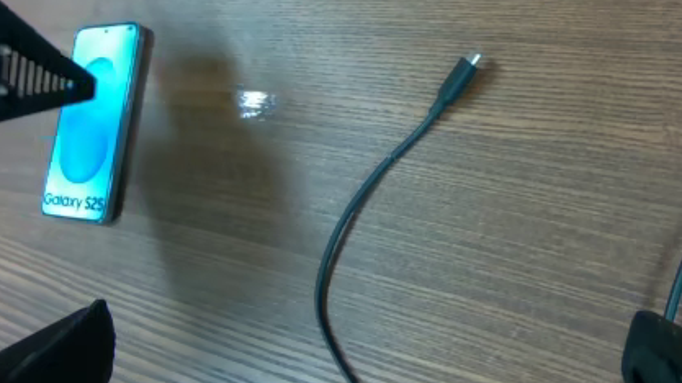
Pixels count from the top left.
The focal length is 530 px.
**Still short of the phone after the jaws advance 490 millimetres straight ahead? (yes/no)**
no

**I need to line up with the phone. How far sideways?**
left by 195 millimetres

